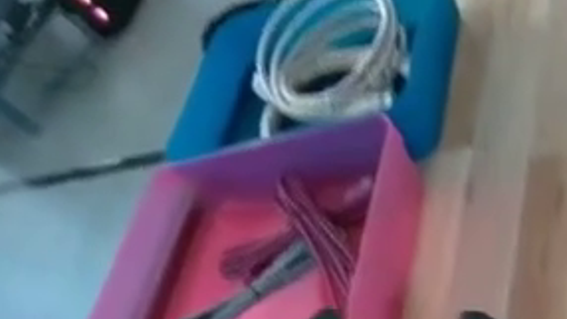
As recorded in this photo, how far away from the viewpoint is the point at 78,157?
3028 millimetres

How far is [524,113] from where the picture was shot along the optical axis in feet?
1.53

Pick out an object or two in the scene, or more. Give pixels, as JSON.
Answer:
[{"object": "pink cable", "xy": [324, 240]}]

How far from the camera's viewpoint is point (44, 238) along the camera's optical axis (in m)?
2.75

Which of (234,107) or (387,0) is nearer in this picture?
(387,0)

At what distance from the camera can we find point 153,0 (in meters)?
3.68

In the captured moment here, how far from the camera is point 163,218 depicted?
59.7 centimetres

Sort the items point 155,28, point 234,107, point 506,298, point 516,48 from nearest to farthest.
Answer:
point 506,298 < point 516,48 < point 234,107 < point 155,28

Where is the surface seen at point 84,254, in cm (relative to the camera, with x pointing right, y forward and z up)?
(-75.2, 248.2, -36.6)

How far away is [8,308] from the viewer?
2.57m

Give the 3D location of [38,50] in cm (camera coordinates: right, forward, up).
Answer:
(-132.5, 371.1, 58.2)

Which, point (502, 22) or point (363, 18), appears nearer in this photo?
point (502, 22)

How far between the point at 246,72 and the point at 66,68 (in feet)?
10.78

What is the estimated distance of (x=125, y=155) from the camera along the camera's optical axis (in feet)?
9.07

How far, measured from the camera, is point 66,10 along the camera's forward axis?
143.94 inches

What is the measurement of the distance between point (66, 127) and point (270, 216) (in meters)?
2.95

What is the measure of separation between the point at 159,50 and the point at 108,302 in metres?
2.79

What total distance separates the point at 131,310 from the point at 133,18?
3.33m
